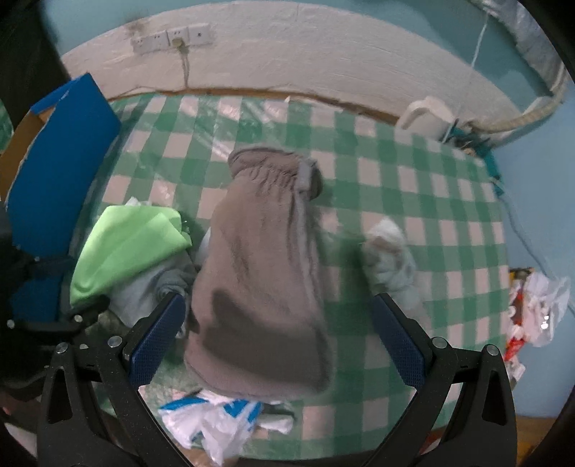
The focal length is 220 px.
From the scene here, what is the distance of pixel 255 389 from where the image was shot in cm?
12.2

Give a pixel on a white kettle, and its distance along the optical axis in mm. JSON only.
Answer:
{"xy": [427, 115], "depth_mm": 497}

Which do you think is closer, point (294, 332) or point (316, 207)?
point (294, 332)

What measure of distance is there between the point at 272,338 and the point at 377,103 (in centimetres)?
88.8

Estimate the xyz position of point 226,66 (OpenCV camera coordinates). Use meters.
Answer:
(-0.188, -0.607, 0.630)

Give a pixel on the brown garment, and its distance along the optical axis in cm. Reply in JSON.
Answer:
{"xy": [262, 280], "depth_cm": 15.2}

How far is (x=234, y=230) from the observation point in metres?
0.157

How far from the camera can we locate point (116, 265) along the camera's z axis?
146 mm

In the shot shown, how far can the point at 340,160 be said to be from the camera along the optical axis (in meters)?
0.245

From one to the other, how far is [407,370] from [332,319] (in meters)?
0.136

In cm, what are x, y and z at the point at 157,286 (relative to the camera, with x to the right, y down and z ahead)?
(-9.8, 4.4, 15.8)

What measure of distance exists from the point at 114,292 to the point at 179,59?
33.83 inches

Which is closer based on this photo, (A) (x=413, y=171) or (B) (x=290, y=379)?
(B) (x=290, y=379)

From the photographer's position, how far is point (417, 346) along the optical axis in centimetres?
6.0

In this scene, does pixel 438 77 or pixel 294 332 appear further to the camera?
pixel 438 77

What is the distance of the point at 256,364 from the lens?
0.419ft

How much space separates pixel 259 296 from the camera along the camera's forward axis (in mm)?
147

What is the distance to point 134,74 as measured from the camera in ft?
2.023

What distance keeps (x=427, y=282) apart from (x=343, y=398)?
0.513 feet
